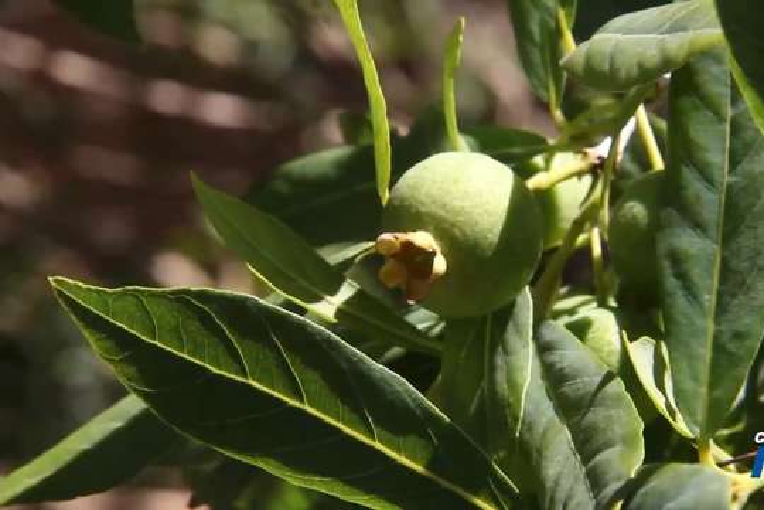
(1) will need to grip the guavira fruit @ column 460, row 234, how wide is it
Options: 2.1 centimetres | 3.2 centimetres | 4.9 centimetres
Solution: 2.1 centimetres
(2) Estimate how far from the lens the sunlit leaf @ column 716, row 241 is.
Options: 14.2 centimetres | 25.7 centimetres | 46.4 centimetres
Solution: 25.7 centimetres
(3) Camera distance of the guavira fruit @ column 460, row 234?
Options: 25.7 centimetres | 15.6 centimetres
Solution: 25.7 centimetres
